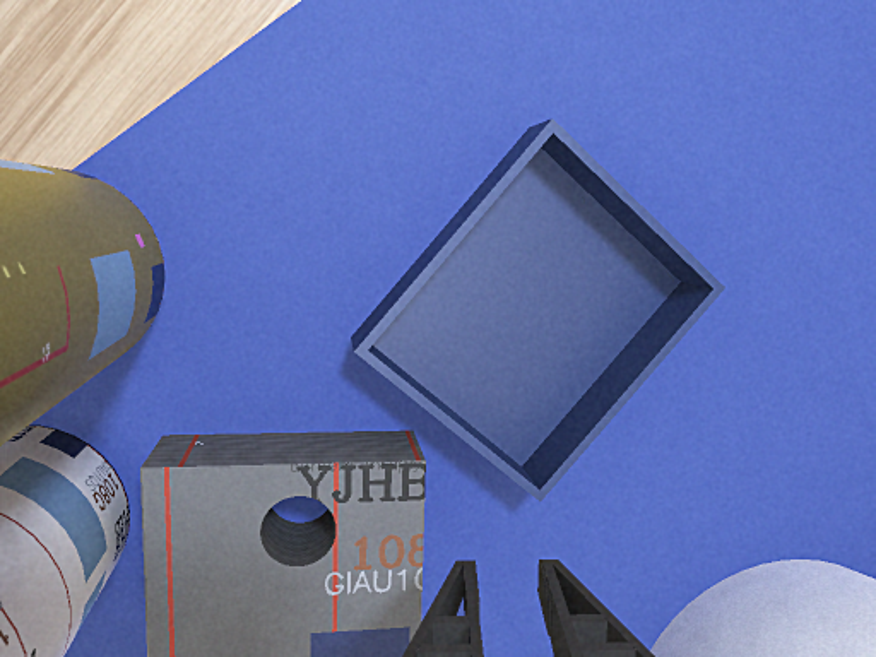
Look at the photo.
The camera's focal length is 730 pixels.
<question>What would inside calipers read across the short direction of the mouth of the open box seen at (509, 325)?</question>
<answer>around 6.3 cm</answer>
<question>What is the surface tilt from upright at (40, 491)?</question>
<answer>around 0 degrees</answer>
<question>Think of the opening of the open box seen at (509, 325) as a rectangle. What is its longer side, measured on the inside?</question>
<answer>around 7.4 cm</answer>
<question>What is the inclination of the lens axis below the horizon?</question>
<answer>around 77 degrees</answer>
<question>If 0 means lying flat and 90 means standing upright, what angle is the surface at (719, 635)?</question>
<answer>around 83 degrees</answer>
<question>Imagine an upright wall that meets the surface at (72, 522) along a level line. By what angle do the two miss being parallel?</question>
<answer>around 0 degrees</answer>
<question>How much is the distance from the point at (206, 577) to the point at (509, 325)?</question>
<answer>around 10.6 cm</answer>
